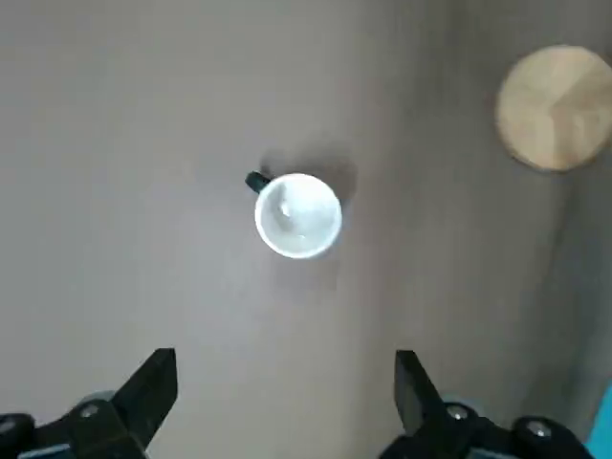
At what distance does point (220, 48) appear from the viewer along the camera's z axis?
467 millimetres

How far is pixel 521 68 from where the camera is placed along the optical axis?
0.463 meters

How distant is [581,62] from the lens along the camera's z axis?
457 millimetres

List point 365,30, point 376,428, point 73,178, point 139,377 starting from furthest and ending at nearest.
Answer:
point 376,428 → point 73,178 → point 365,30 → point 139,377

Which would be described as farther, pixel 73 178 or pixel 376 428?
pixel 376 428

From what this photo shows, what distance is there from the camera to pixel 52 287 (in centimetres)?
52.4

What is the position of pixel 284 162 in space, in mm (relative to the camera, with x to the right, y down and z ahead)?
(-31, -96, 490)

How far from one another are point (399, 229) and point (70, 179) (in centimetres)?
45.0

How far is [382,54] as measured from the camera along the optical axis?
46.5 cm

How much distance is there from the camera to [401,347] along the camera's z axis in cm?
53.1

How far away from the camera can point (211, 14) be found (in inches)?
18.12

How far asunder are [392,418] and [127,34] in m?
0.642

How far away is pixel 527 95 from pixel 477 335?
1.076 ft

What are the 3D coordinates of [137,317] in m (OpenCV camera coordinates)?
(-0.244, 0.119, 0.530)

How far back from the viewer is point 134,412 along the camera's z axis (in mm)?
117

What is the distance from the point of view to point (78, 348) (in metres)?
0.539

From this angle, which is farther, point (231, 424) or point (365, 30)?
point (231, 424)

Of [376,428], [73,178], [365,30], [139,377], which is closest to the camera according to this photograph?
[139,377]

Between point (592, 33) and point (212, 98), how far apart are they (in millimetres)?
481

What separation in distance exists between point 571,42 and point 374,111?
0.257 m

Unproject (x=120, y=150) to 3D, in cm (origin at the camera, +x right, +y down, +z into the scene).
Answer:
(-25.0, -11.2, 49.1)

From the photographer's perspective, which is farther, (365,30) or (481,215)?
(481,215)

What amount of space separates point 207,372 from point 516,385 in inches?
17.85
